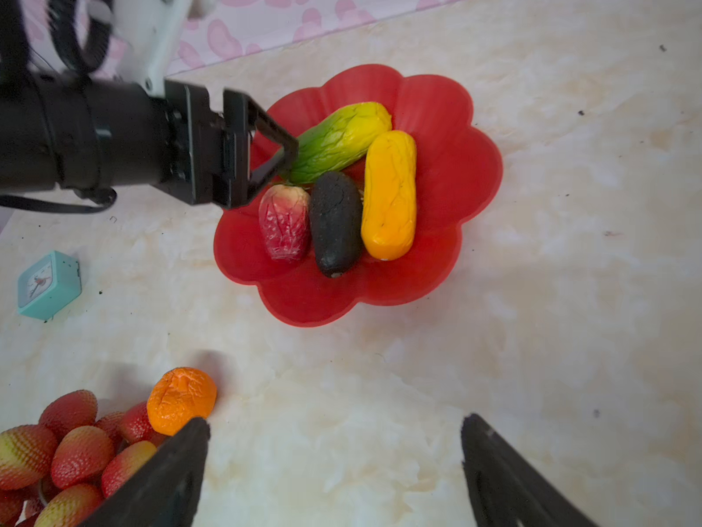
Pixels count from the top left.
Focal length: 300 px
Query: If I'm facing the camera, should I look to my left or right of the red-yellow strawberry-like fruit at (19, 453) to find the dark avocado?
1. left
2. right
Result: 1
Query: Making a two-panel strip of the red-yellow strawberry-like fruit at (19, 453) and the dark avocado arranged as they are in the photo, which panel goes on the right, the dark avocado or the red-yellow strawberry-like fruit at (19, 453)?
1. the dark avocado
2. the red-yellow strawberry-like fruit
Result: 1
